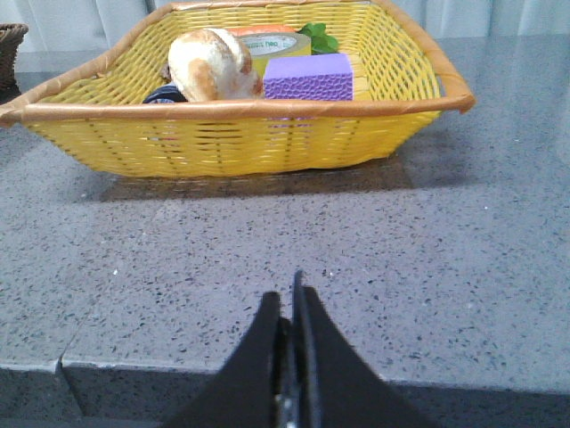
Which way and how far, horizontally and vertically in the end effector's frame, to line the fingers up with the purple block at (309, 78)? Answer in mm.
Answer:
13 millimetres right / 47 millimetres up.
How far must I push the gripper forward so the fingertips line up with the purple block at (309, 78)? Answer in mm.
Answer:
203 millimetres.
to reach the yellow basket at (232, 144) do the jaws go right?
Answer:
Nope.
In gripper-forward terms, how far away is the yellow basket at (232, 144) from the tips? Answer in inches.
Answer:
7.0 inches.
